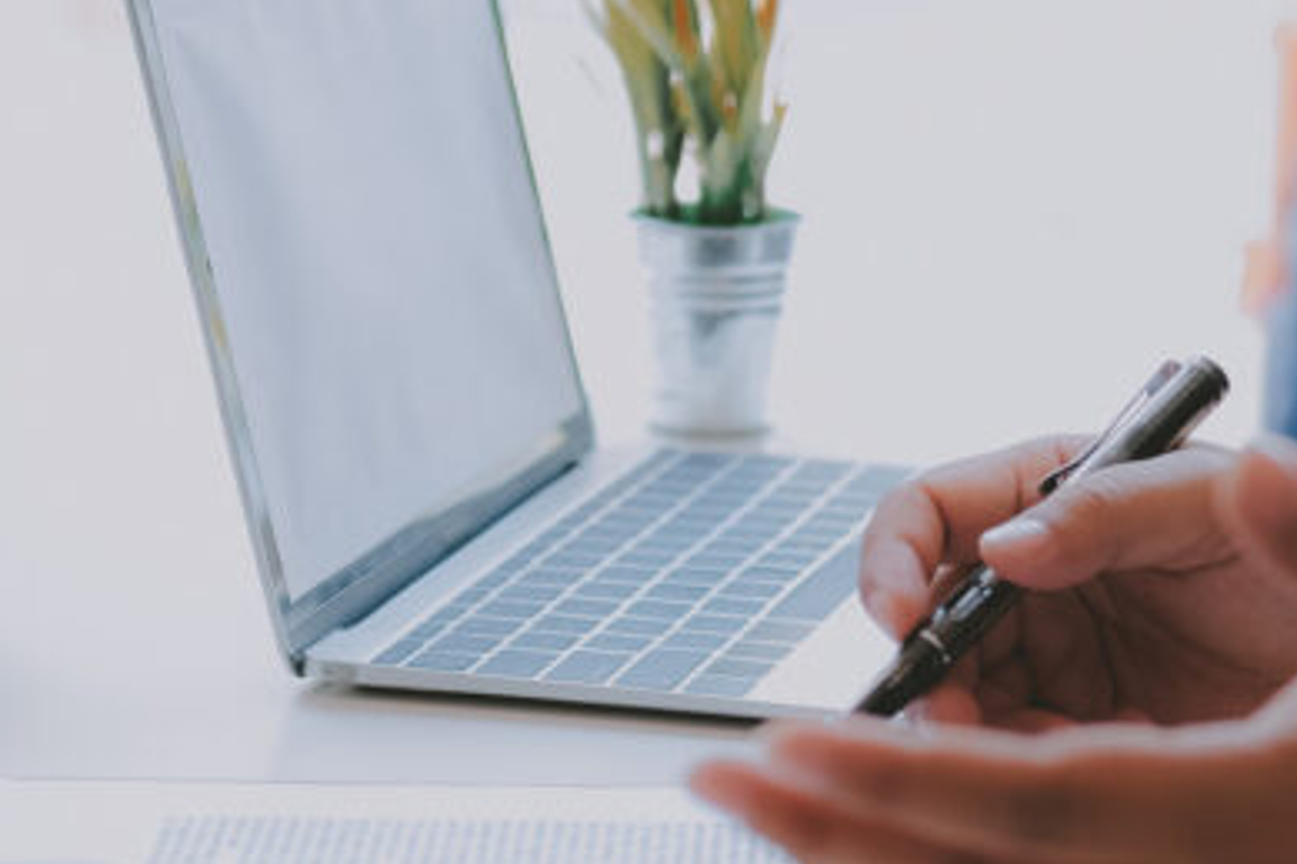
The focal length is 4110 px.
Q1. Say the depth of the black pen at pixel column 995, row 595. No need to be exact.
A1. around 107 centimetres

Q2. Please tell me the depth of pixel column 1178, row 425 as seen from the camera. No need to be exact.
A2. around 112 centimetres

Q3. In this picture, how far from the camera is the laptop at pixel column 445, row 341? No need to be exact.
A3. around 126 centimetres

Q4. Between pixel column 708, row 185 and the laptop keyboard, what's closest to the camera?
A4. the laptop keyboard

